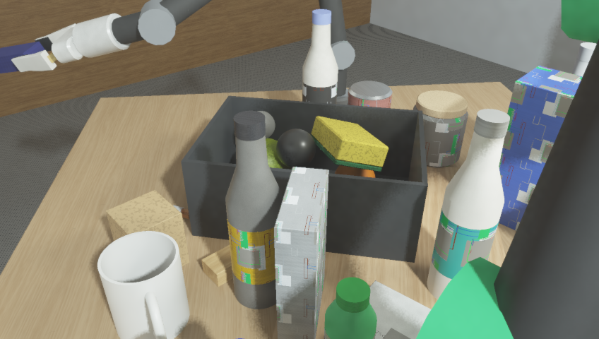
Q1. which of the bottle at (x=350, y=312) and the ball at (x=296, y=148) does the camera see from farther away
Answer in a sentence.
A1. Checking the bottle at (x=350, y=312) against the ball at (x=296, y=148), the farther from the camera turns out to be the ball.

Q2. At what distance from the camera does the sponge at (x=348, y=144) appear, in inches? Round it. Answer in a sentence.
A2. Measured from the camera, the sponge at (x=348, y=144) is 25 inches away.

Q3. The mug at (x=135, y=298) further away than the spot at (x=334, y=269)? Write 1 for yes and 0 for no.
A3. 0

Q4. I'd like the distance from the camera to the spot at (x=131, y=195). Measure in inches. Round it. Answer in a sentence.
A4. The spot at (x=131, y=195) appears at a camera distance of 30 inches.

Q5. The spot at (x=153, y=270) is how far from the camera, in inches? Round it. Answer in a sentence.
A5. The spot at (x=153, y=270) appears at a camera distance of 22 inches.

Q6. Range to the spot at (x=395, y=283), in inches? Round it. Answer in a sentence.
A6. Looking through the camera, the spot at (x=395, y=283) is about 24 inches away.

